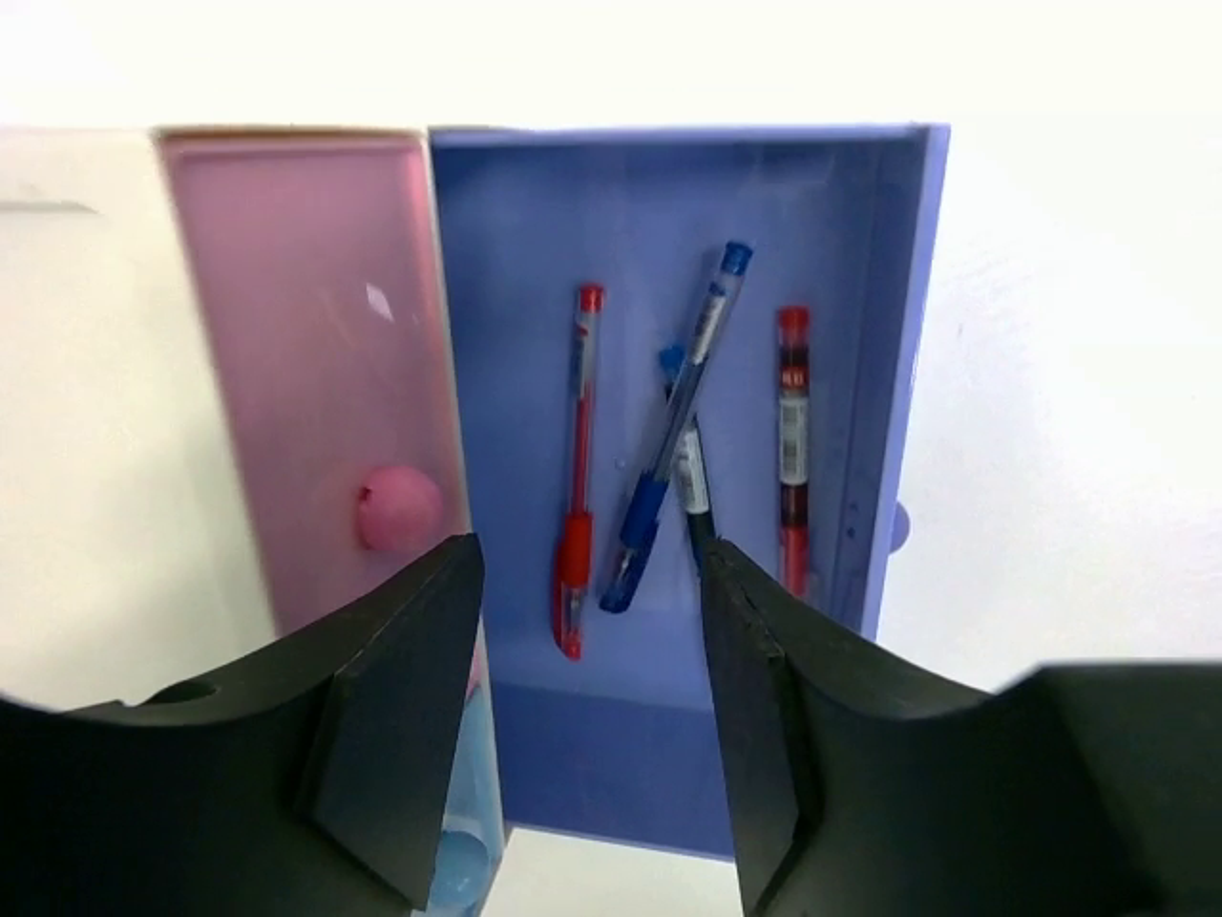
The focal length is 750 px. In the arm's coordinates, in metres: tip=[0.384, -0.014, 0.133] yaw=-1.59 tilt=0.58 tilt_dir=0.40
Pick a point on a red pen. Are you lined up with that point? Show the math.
Red pen: at (575, 549)
Spot straight below the gripper: (682, 401)
Gap right in the image ≈ -0.039 m
Gap up in the image ≈ -0.060 m
Image right, in the arm's axes = (cos(yaw), sin(yaw)) = (cos(-1.59), sin(-1.59)) = (-0.019, -1.000)
Image up, in the arm's axes = (-sin(yaw), cos(yaw)) = (1.000, -0.019)
Move = gap right * image right + gap up * image up = -0.039 * (-0.019, -1.000) + (-0.060) * (1.000, -0.019) = (-0.059, 0.040) m
Target = tip + move = (0.384, -0.014) + (-0.059, 0.040) = (0.325, 0.026) m
Length of the move = sqrt((-0.059)^2 + 0.040^2) = 0.071 m
Lined up (within 0.02 m)? 0.071 >= 0.02, so no
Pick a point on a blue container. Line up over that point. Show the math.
Blue container: at (608, 734)
Spot straight below the gripper: (682, 401)
Gap right in the image ≈ -0.024 m
Gap up in the image ≈ -0.135 m
Image right, in the arm's axes = (cos(yaw), sin(yaw)) = (cos(-1.59), sin(-1.59)) = (-0.019, -1.000)
Image up, in the arm's axes = (-sin(yaw), cos(yaw)) = (1.000, -0.019)
Move = gap right * image right + gap up * image up = -0.024 * (-0.019, -1.000) + (-0.135) * (1.000, -0.019) = (-0.135, 0.027) m
Target = tip + move = (0.384, -0.014) + (-0.135, 0.027) = (0.249, 0.013) m
Length of the move = sqrt((-0.135)^2 + 0.027^2) = 0.138 m
Lined up before the move (within 0.02 m)? 0.138 >= 0.02, so no
